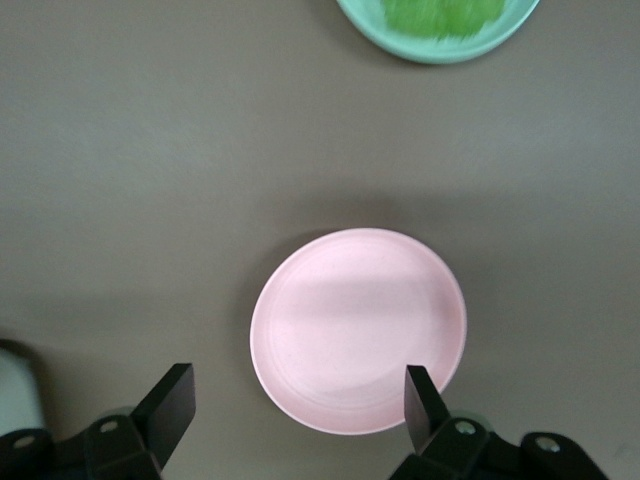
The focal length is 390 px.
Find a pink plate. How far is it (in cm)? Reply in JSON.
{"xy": [363, 304], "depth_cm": 37.2}
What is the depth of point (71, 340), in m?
0.352
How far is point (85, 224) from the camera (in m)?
0.334
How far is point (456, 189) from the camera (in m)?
0.363
